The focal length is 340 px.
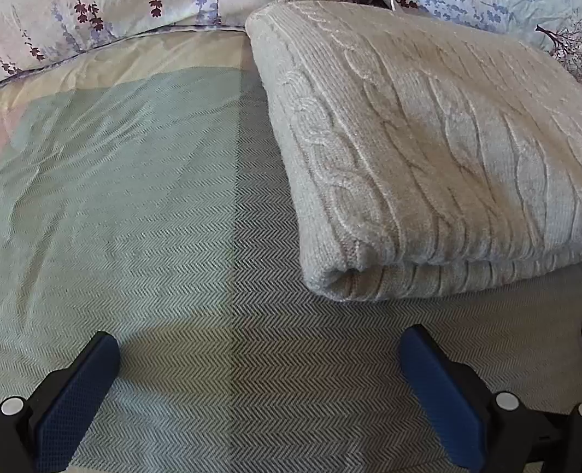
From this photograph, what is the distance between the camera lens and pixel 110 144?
149 mm

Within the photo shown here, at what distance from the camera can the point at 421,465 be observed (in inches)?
3.24

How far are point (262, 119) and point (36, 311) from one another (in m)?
0.137

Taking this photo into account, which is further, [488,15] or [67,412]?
[488,15]

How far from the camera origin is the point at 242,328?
106 millimetres

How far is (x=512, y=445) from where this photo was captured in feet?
0.157

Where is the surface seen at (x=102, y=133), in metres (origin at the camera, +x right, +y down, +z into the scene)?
(-0.098, -0.055, 0.152)

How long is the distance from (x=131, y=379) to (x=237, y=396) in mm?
36

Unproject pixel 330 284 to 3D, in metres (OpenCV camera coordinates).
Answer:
(0.012, 0.014, 0.098)

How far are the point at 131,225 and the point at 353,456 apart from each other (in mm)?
117

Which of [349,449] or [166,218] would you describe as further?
[166,218]

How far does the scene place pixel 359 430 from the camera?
3.52 inches

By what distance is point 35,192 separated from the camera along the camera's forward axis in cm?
13.1

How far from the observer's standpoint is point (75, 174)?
0.452 feet

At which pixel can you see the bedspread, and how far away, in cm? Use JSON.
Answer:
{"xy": [69, 208], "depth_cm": 12.8}

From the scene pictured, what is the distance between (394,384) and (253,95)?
15.4 cm

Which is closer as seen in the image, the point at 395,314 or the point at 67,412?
the point at 67,412

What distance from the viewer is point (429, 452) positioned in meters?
0.085

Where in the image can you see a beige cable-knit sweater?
(451, 153)
